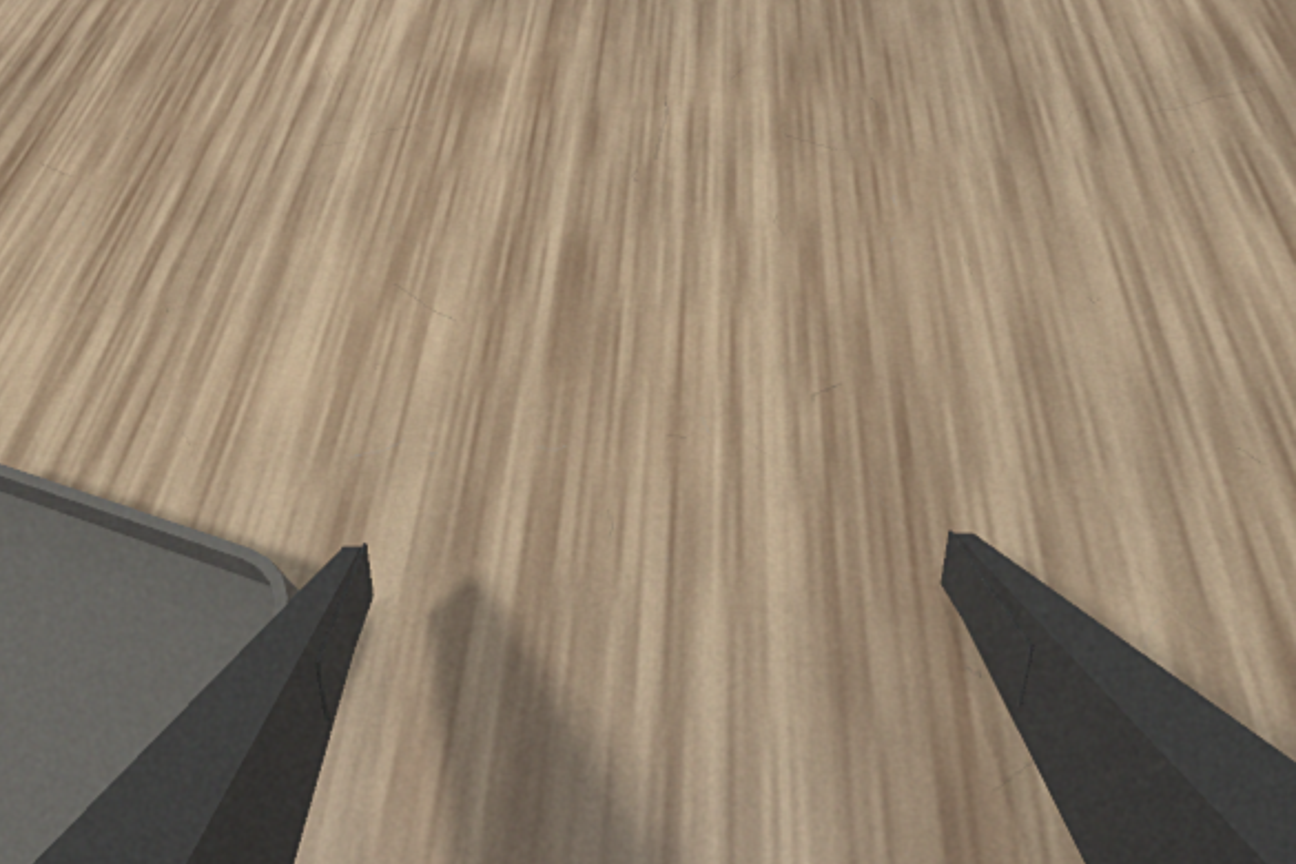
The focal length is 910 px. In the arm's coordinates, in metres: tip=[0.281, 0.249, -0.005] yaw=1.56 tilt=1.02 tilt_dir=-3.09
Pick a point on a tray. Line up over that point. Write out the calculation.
Tray: pixel (29, 665)
Where the gripper would land if it went straight down: (661, 593)
Error right in the image ≈ -0.110 m
Error up in the image ≈ -0.007 m
Image right, in the arm's axes = (cos(yaw), sin(yaw)) = (cos(1.56), sin(1.56)) = (0.011, 1.000)
Image up, in the arm's axes = (-sin(yaw), cos(yaw)) = (-1.000, 0.011)
Move = error right × image right + error up × image up = -0.110 × (0.011, 1.000) + (-0.007) × (-1.000, 0.011) = (0.006, -0.110) m
Target = tip + move = (0.281, 0.249) + (0.006, -0.110) = (0.287, 0.139) m
Length of the move = √(0.006² + (-0.110)²) = 0.110 m
Lined up before the move (within 0.02 m)? 0.110 ≥ 0.02, so no
